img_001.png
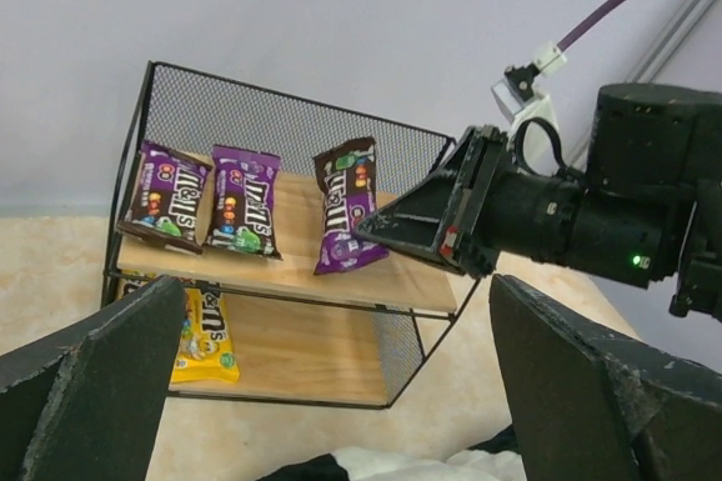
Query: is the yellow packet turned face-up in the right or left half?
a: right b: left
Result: b: left
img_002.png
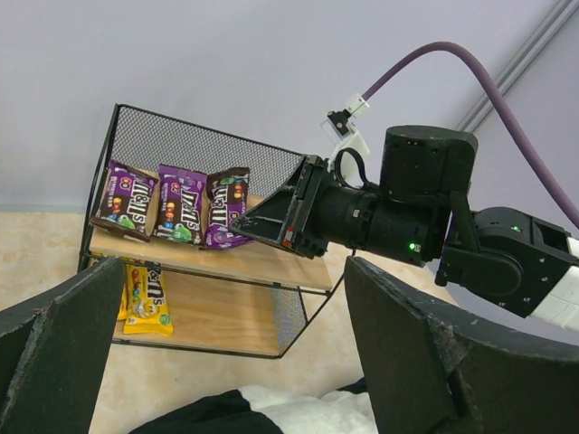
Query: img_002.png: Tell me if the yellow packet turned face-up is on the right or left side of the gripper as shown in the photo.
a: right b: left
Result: b: left
